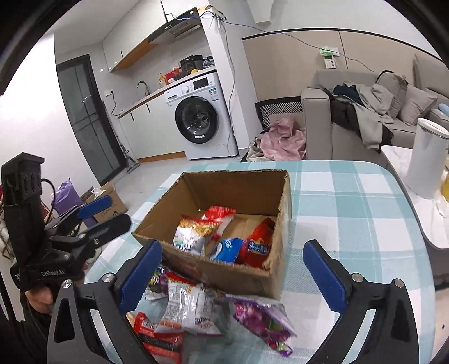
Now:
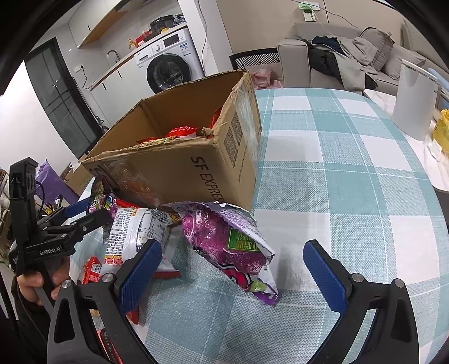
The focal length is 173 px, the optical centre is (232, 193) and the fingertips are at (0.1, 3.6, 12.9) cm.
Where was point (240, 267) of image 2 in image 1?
[274, 338]
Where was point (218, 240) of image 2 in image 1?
[262, 323]
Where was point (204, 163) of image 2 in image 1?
[260, 281]
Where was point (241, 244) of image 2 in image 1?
[277, 327]
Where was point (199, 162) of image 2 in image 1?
[257, 281]
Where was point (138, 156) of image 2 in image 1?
[209, 267]
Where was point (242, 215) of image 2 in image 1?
[278, 308]
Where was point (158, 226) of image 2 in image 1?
[209, 302]
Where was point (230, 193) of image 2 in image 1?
[270, 291]
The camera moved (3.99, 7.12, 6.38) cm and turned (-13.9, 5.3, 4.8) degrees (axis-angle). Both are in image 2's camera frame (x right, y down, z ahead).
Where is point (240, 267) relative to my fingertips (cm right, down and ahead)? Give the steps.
In image 1: (274, 338)
Lens distortion: too large to triangulate
Depth by eye ≈ 11.7 cm
Right of the camera ≈ 0.6 cm
Down from the camera ≈ 5.4 cm
Offset = (right, down, depth) − fingertips = (0.6, 5.4, 11.7) − (0.1, 3.6, 12.9) = (0.5, 1.8, -1.2) cm
Would the fingertips close on that exact spot? maybe
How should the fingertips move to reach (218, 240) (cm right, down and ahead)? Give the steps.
In image 1: (262, 323)
Lens distortion: too large to triangulate
Depth by eye ≈ 11.9 cm
Right of the camera = (x − centre x) × depth ÷ focal length = (218 − 232) × 11.9 ÷ 173 = -1.0 cm
Down from the camera = (y − centre y) × depth ÷ focal length = (240 − 193) × 11.9 ÷ 173 = 3.2 cm
Offset = (right, down, depth) − fingertips = (-1.0, 3.2, 11.9) − (0.1, 3.6, 12.9) = (-1.1, -0.4, -1.0) cm
Would the fingertips close on that exact spot? yes
